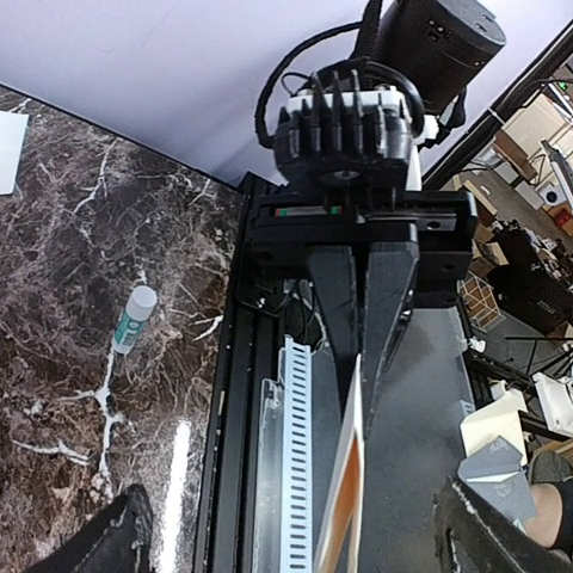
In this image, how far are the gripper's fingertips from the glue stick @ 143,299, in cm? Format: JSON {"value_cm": 28.5}
